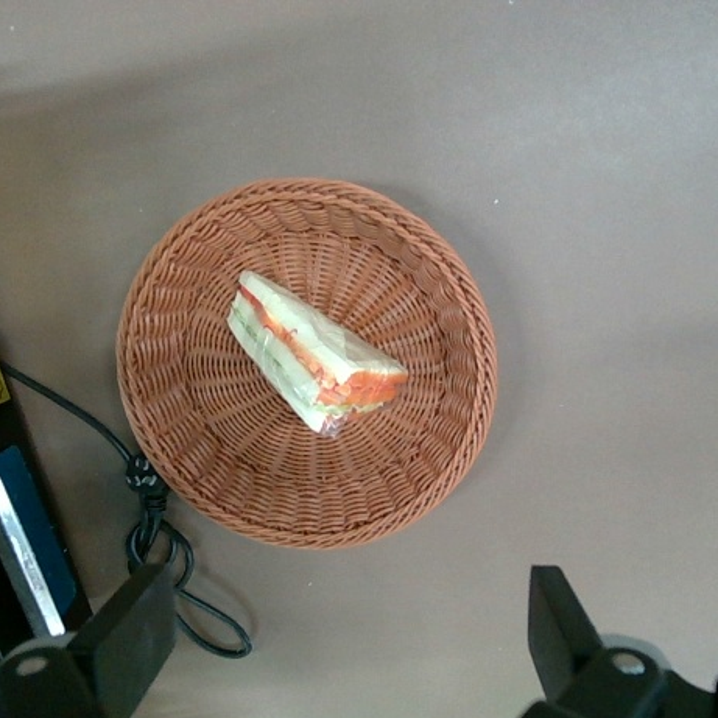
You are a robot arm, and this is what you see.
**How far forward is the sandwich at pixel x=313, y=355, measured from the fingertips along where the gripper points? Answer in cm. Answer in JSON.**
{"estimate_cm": 24.6}

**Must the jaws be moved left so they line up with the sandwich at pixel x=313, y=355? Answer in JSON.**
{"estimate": true}

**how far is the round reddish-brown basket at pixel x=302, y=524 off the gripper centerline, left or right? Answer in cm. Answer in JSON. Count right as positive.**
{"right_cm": -6.9}

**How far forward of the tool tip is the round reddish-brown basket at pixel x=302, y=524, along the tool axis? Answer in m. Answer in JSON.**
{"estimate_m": 0.330}

